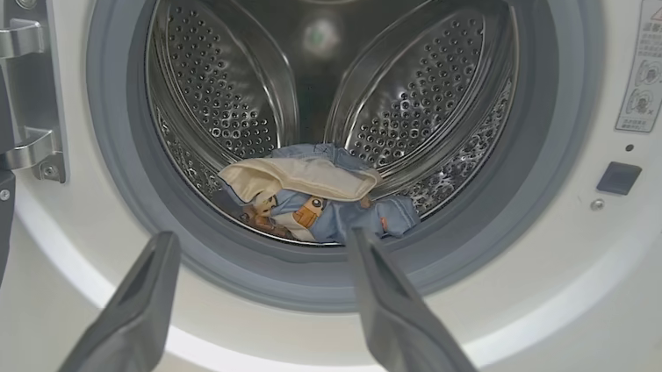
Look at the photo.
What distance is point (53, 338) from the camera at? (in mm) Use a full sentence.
Point (53, 338) lies at roughly 315 mm from the camera.
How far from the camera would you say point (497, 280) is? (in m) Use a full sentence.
Relative to the camera, point (497, 280) sits at a depth of 0.316 m.
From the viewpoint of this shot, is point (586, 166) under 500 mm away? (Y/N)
Y
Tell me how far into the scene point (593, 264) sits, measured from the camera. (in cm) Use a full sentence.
The camera sees point (593, 264) at a depth of 30.7 cm.
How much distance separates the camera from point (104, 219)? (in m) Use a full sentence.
The distance between the lens and point (104, 219) is 0.281 m.
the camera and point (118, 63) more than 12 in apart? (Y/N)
N
